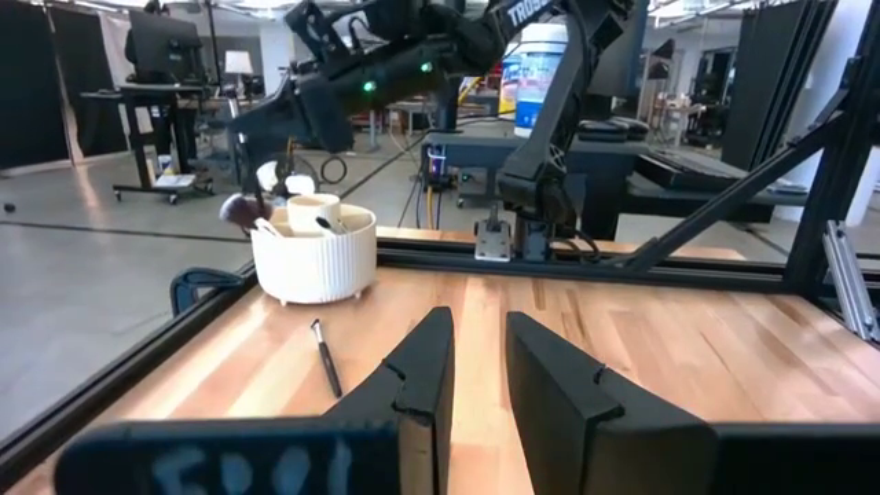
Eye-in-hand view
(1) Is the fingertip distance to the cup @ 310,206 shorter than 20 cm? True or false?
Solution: false
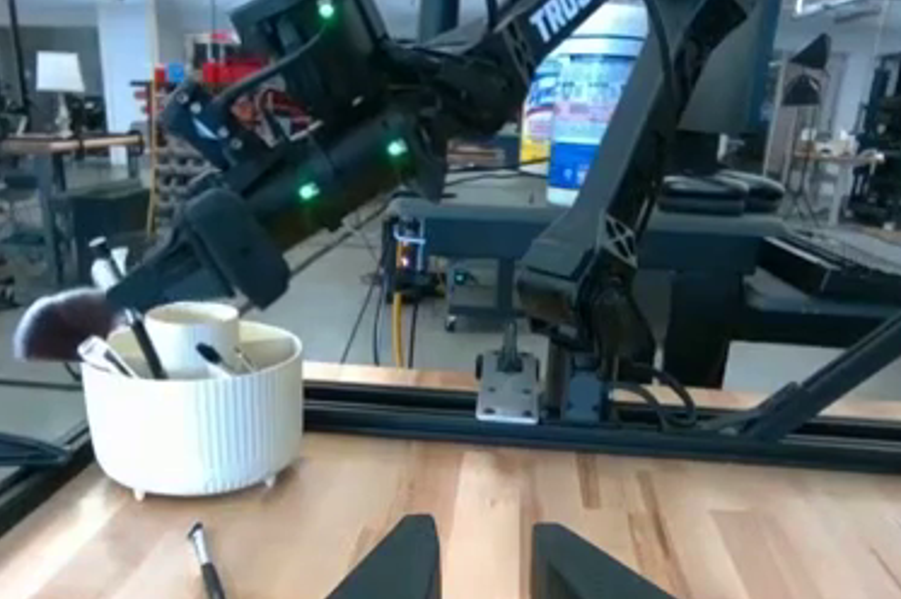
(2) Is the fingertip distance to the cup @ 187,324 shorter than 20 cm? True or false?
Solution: false
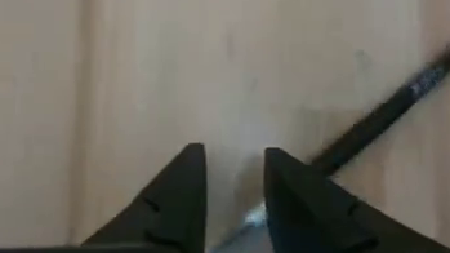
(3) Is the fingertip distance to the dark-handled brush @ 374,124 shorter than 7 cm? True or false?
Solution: true
